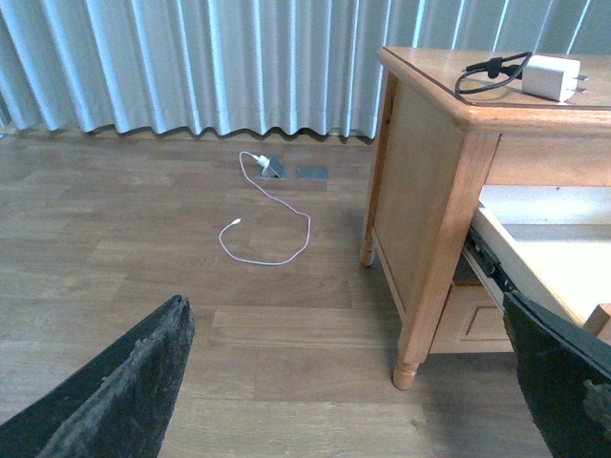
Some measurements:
| the surface at x=453, y=221 distance to camera | 19 inches |
| the wood floor @ x=144, y=248 range from camera | 42 inches |
| the surface at x=240, y=215 range from camera | 48 inches |
| depth reading for the surface at x=350, y=21 | 63 inches |
| depth at the surface at x=265, y=56 | 65 inches |
